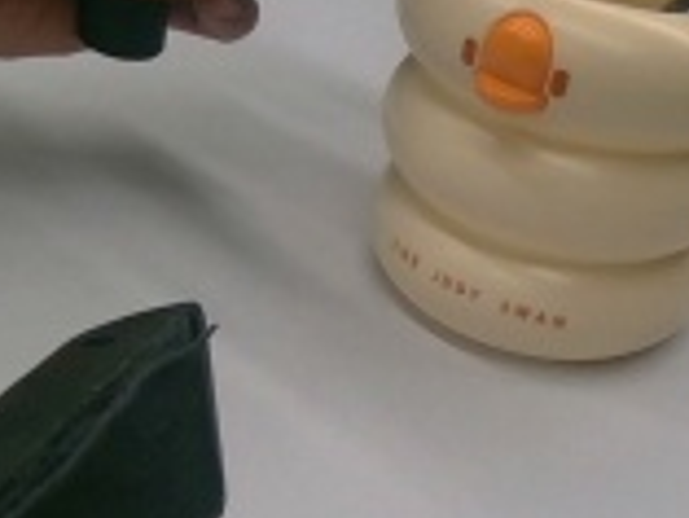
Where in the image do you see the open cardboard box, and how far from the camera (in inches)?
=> open cardboard box not visible
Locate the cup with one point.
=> (568, 169)
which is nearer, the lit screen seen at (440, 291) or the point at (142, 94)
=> lit screen not visible
